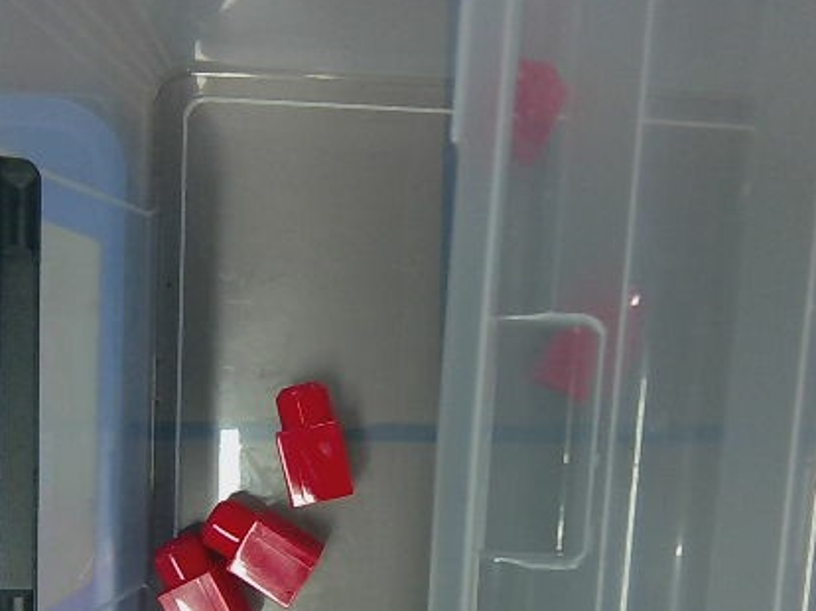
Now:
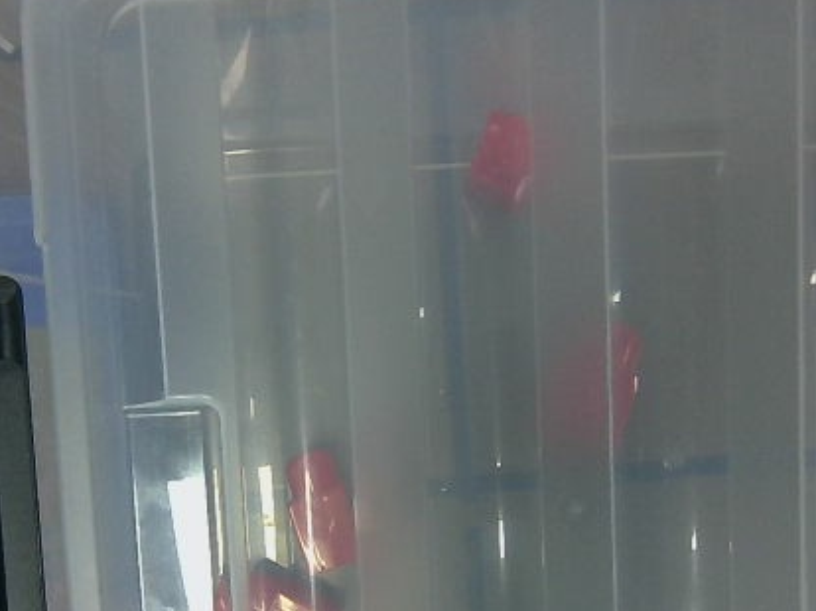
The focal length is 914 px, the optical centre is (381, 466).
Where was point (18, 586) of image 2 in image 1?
[12, 477]
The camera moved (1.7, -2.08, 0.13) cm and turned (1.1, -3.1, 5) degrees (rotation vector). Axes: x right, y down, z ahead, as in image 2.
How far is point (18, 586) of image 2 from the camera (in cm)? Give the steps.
Match in image 1: (12, 477)
Lens distortion: small
Corrected for the turn = (12, 477) rotated by (-1.1, 3.1, -5) degrees = (71, 524)
Disparity in y = 524 - 586 = -62 px
Pixels from centre = 524 - 466 = 58 px
Depth = (focal length · move down - pixels from centre · move ahead) / disparity = (914 · (-2.08) - 58 · 0.13) / (-62) = (-1901.12 - 7.54) / (-62) = -1908.66 / (-62) = 30.8 cm
